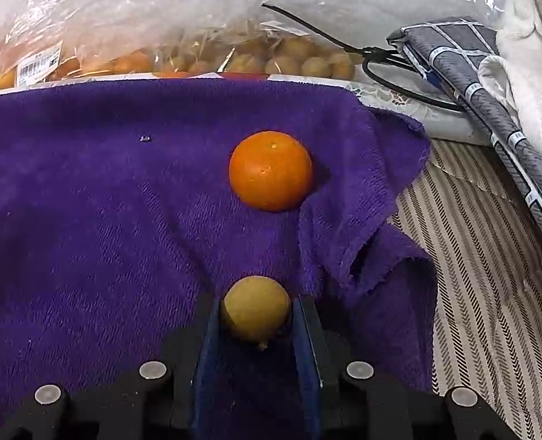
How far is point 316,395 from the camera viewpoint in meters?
0.07

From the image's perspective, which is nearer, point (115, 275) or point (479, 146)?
point (115, 275)

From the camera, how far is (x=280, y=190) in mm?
154

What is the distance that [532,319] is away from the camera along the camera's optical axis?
0.14 metres

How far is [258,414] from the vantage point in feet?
0.34

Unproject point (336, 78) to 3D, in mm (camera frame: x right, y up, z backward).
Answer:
(51, 109, -248)

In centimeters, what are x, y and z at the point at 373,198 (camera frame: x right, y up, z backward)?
(4.0, 0.8, -13.1)

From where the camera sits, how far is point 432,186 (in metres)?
0.20

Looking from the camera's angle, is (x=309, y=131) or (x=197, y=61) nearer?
(x=309, y=131)

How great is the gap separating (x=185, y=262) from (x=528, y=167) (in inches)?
7.10

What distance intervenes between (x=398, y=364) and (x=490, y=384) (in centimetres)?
6.8

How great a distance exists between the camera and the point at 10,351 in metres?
0.11

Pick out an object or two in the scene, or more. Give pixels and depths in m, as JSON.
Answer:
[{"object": "striped sheet", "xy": [503, 340], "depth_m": 0.129}, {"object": "small round tan fruit", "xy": [256, 316], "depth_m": 0.111}]

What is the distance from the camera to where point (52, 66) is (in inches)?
9.18

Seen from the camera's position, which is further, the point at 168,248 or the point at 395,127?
the point at 395,127

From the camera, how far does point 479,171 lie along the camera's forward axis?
0.21 m

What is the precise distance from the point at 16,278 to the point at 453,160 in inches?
10.65

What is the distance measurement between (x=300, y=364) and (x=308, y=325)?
0.01 meters
